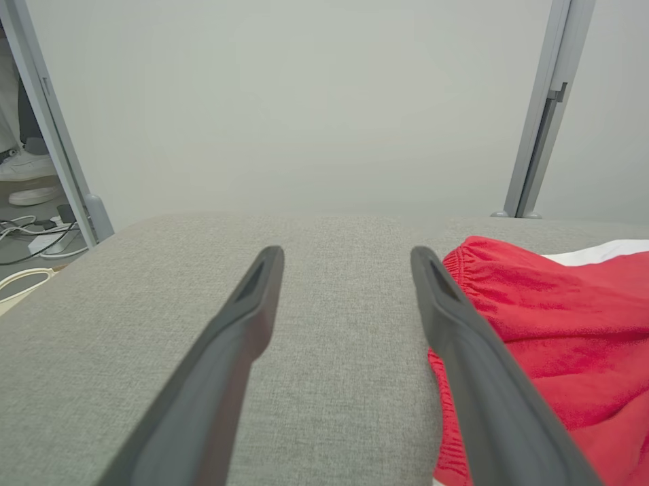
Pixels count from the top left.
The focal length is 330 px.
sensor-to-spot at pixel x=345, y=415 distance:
199 mm
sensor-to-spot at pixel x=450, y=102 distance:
617 mm
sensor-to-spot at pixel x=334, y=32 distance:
594 mm
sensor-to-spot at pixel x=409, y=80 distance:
610 mm
